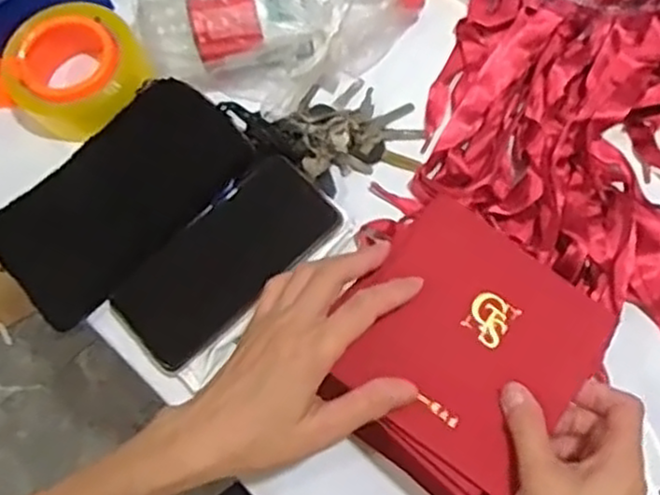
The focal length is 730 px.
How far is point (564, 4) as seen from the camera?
57.2cm

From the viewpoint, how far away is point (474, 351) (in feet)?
1.466

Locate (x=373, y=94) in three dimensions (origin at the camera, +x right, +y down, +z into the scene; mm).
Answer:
(39, -128, 612)

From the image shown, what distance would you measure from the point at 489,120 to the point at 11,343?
1.123 meters

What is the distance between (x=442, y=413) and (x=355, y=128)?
0.254 metres

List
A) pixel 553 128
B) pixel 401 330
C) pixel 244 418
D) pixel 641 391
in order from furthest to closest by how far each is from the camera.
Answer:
pixel 553 128 → pixel 641 391 → pixel 401 330 → pixel 244 418

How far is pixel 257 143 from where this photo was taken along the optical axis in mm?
577

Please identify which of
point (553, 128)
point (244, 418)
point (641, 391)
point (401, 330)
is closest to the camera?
point (244, 418)

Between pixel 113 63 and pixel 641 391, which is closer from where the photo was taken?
pixel 641 391

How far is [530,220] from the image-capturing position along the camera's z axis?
1.810ft

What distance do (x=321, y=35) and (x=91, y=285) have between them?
255mm

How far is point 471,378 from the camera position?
440 mm

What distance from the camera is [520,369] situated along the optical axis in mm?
442

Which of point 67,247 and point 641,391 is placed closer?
point 641,391

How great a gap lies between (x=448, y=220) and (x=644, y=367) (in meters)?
0.187

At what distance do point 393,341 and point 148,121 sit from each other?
28.3 centimetres

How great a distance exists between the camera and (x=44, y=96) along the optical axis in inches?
23.56

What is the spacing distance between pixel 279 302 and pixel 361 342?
0.054 metres

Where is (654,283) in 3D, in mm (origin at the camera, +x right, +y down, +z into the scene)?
(242, 27, 521)

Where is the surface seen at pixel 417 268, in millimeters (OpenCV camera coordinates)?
(57, 13, 456)

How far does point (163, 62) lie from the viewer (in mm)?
606

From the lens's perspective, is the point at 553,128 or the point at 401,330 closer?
the point at 401,330

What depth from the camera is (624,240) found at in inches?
20.35
